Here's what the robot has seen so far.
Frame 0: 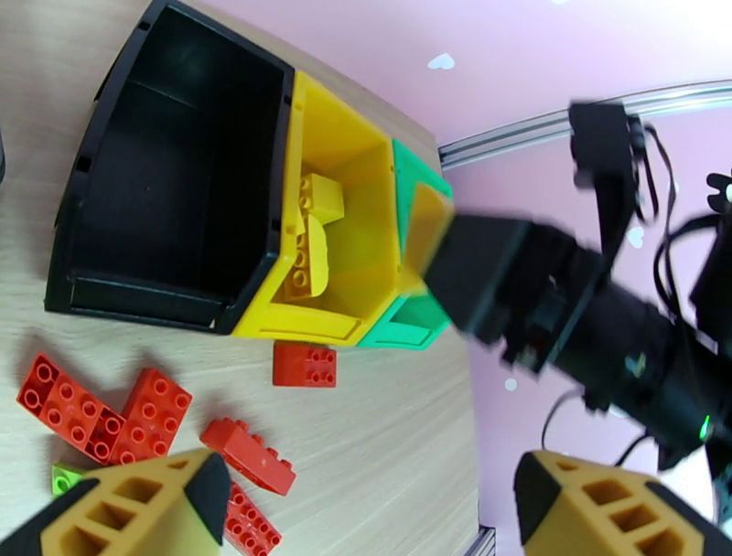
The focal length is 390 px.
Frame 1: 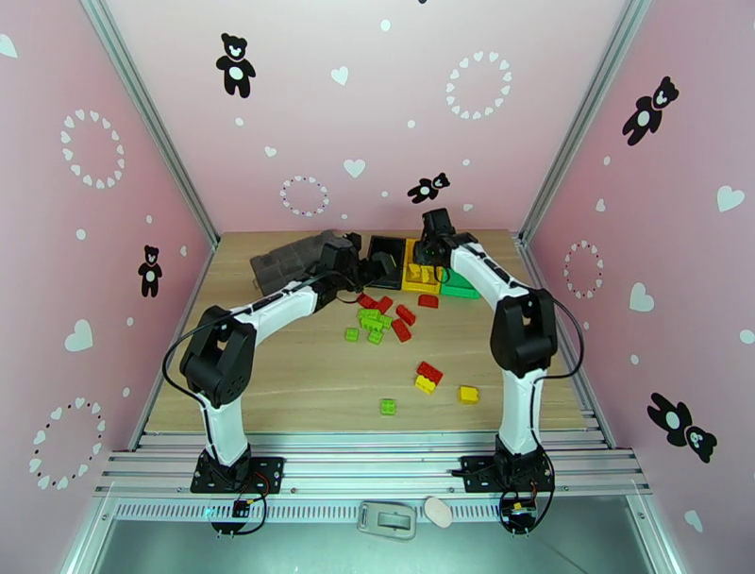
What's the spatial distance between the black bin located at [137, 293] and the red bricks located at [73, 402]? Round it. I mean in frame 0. Close to 3 in.
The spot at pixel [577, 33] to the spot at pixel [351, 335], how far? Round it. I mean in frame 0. ~18 in
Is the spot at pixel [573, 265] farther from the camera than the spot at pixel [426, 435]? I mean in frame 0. No.
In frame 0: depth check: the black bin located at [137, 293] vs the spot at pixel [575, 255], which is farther The black bin located at [137, 293] is more distant.
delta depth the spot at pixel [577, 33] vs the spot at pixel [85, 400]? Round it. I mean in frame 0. 8 in farther.
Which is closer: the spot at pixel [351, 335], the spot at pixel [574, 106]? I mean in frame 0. It looks like the spot at pixel [574, 106] is nearer.
